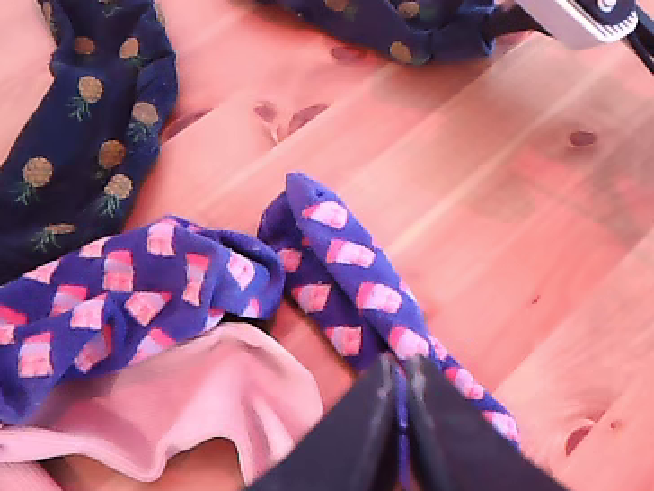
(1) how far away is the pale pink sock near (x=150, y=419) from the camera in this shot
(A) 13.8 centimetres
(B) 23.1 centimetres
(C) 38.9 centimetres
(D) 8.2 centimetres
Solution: (C) 38.9 centimetres
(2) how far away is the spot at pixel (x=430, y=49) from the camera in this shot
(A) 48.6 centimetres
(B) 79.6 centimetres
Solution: (A) 48.6 centimetres
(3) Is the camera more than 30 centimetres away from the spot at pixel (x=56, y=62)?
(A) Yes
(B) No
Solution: (A) Yes
